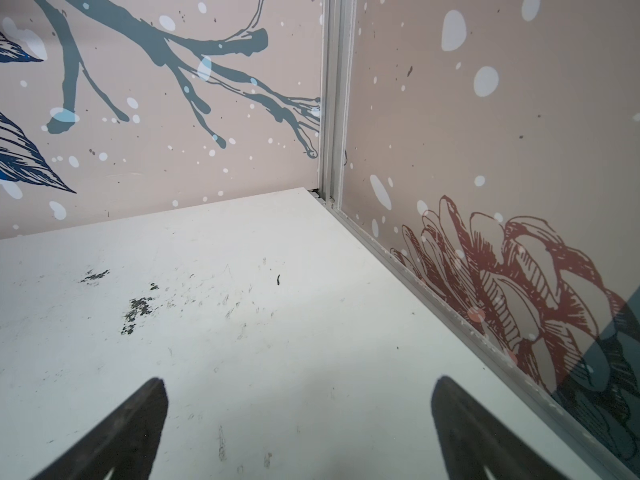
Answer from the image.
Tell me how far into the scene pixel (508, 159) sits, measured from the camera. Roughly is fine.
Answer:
About 0.25 m
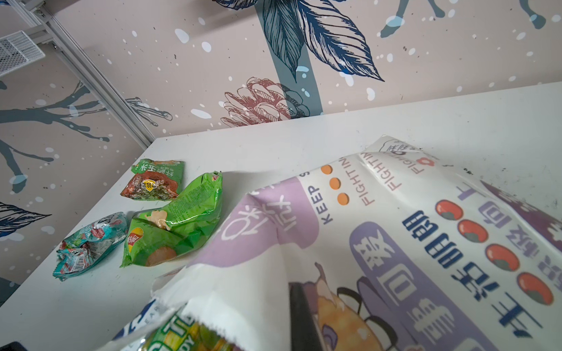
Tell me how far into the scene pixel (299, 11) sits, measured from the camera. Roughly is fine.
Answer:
About 0.43 m
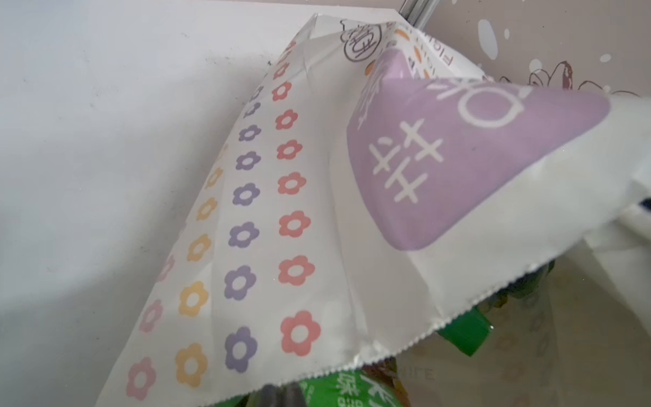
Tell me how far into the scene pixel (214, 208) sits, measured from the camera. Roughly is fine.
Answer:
About 0.16 m
